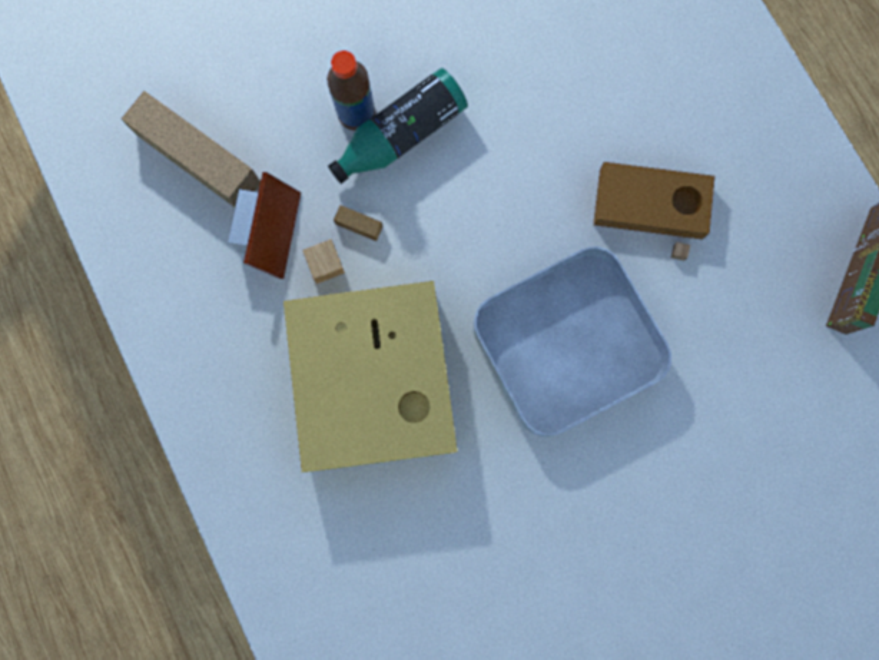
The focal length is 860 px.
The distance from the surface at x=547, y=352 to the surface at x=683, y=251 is 21.9cm.
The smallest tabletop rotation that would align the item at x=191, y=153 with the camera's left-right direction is 36 deg.
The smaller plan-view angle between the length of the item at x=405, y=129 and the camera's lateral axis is 37 deg.
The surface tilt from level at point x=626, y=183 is 0 deg.
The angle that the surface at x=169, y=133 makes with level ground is 0 deg.
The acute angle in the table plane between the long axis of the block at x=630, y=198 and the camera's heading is 80 deg.
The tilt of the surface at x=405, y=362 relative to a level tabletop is 0 deg.
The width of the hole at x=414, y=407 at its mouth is 3.9cm.
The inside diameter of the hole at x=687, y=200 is 3.9cm.
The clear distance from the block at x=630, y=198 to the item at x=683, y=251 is 1.2cm.
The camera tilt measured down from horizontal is 82 deg.
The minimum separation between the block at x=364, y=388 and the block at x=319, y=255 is 3.1cm.
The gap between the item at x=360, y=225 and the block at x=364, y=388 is 7.7cm.
